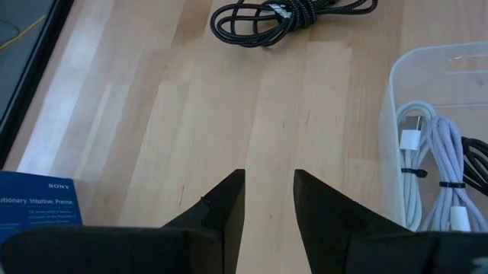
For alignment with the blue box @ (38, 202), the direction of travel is left.
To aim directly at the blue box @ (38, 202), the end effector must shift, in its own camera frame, down.
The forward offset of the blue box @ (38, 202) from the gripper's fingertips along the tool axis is 135 millimeters.
